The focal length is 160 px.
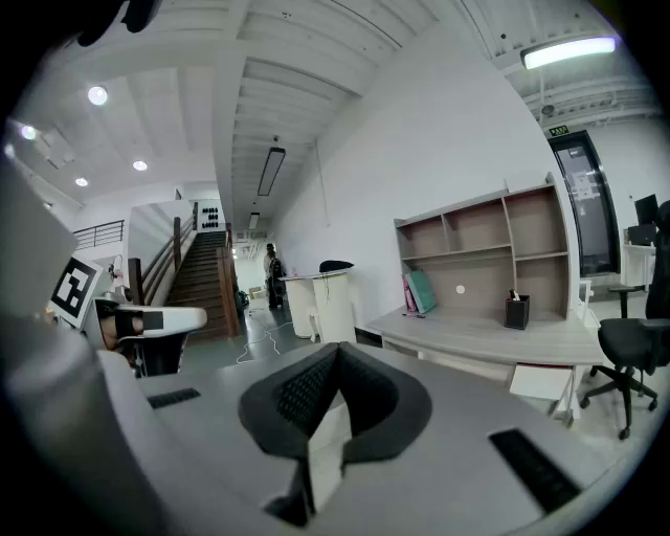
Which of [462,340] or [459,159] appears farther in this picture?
[459,159]

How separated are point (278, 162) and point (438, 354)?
241.6cm

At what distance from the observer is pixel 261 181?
6.860 ft

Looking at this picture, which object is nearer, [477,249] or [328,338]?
[477,249]

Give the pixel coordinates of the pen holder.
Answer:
[514, 311]

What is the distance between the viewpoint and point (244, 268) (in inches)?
170.41

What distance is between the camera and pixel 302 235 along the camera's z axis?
261.7 cm

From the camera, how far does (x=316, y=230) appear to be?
7.091ft

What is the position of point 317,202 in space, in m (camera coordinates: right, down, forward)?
(-0.302, -0.865, 2.043)

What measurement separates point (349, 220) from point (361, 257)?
0.405 m

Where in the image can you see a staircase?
[204, 277]

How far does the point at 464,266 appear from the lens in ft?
2.509

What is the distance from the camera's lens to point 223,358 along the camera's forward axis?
134.1 centimetres

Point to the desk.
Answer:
(492,340)

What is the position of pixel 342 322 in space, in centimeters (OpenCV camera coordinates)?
(2.3, 45.5, 122.2)

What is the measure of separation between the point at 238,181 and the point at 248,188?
1.116 feet

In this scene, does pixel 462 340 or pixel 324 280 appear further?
pixel 324 280

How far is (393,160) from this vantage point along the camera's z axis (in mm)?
1039

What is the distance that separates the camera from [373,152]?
1172 millimetres

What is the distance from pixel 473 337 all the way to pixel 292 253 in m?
3.078
